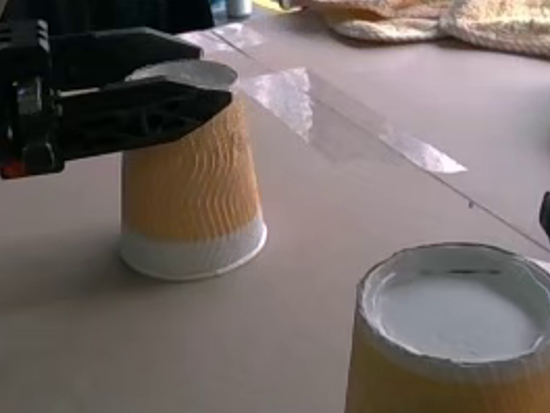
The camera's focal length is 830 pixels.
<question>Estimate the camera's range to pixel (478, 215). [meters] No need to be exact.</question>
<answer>0.43 meters</answer>
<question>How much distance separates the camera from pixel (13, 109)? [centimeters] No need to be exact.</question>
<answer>32 centimeters</answer>
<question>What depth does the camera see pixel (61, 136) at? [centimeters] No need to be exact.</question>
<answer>32 centimeters</answer>
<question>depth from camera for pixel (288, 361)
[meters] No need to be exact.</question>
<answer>0.34 meters</answer>
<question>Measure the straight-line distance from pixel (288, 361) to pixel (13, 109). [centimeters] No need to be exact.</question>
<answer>15 centimeters</answer>
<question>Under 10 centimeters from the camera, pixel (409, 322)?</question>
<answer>no</answer>
